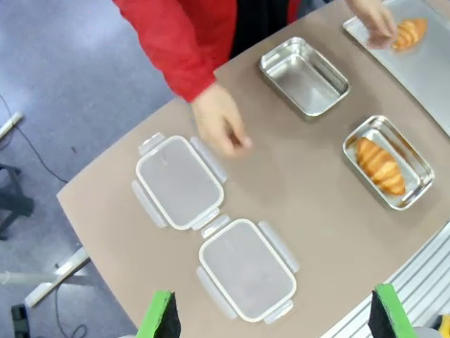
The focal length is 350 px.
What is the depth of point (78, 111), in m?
1.670
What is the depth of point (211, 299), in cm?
65.8
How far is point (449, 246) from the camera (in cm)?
83.1
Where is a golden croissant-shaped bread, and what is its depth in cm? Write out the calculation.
Pixel: (375, 161)
Opposite edges: (356, 142), (405, 192)
Span in pixels = sqrt((405 - 356)**2 + (192 - 142)**2) = 70 px
Actual span ~ 14.7 cm
Depth = focal length * actual span / span in pixels = 350 * 14.7 / 70 = 73.5 cm
